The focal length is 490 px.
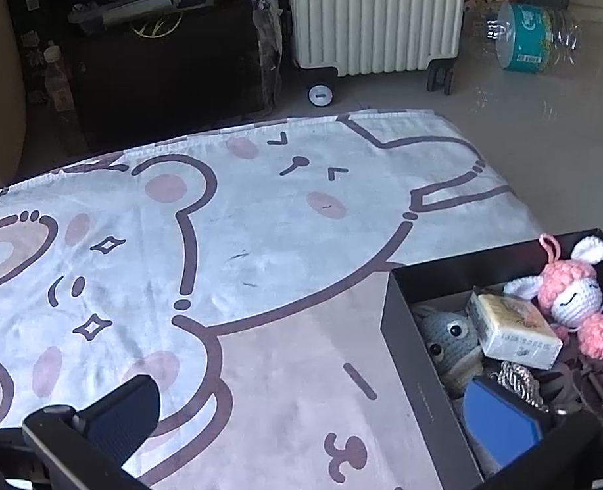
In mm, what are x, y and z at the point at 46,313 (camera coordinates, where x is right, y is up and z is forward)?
(-237, -61, 410)

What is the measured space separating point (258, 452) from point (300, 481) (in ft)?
0.119

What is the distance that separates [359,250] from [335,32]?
612 mm

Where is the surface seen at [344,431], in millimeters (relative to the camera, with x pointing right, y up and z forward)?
(30, -129, 325)

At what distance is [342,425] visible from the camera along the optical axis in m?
0.328

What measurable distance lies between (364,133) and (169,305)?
1.032 ft

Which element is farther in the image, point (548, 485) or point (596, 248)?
point (596, 248)

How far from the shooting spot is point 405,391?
0.342 metres

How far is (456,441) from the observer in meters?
0.258

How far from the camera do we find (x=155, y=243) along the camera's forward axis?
0.467 meters

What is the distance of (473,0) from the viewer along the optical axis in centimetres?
113.8

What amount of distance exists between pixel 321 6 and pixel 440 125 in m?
0.414

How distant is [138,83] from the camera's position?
0.801 metres

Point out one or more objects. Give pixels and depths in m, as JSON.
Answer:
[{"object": "cream tissue pack", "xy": [514, 330], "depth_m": 0.306}, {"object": "cartoon-bear cloth", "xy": [156, 261], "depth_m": 0.449}, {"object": "grey crochet toy", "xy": [448, 343], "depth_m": 0.315}, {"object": "black open box", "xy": [399, 333], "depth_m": 0.337}, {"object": "pink crochet doll", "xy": [586, 307], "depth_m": 0.341}]

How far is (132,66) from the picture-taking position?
0.783 metres

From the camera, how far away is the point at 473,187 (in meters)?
0.509

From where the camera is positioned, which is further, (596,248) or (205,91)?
(205,91)
